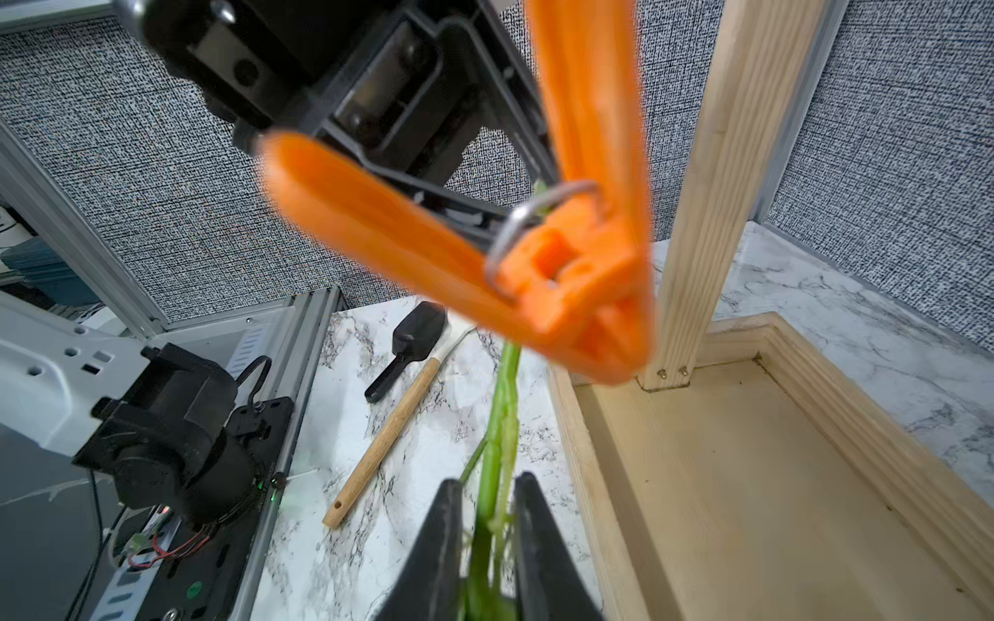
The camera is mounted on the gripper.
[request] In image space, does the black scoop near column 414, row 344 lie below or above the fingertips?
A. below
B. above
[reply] B
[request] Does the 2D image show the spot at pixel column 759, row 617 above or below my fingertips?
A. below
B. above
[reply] A
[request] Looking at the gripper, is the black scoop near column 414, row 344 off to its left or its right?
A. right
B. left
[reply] B
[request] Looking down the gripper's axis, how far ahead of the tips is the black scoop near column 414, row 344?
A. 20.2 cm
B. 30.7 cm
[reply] B
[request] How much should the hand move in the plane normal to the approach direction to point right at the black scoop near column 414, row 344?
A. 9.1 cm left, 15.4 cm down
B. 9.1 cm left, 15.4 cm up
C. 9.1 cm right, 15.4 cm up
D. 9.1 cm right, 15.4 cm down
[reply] A
